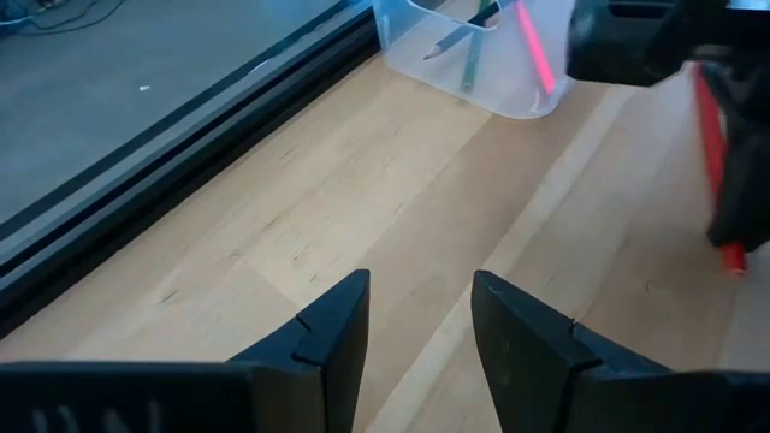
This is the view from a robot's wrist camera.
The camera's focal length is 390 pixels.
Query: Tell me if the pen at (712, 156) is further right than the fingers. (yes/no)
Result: Yes
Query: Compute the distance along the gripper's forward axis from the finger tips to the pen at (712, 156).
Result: The gripper's remaining advance to be level with the pen at (712, 156) is 0.117 meters.
